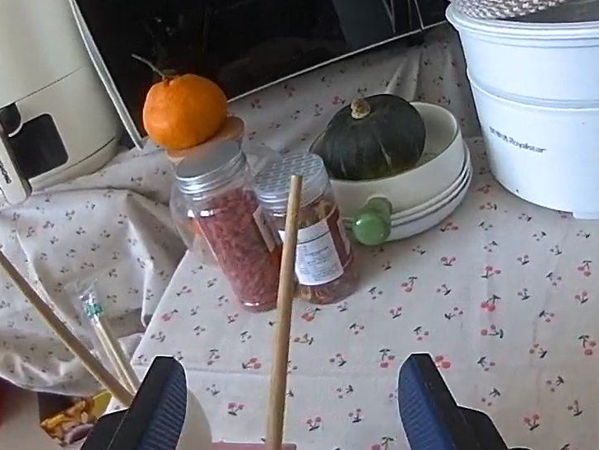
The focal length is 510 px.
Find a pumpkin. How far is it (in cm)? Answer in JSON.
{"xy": [183, 113], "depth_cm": 44.7}
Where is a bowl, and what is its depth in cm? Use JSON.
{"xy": [439, 166], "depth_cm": 41.8}
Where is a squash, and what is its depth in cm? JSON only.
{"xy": [375, 136], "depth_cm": 43.8}
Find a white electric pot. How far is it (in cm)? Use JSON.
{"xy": [590, 113], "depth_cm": 32.7}
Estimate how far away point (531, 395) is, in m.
0.30
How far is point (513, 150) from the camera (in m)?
0.40
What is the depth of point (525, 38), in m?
0.32
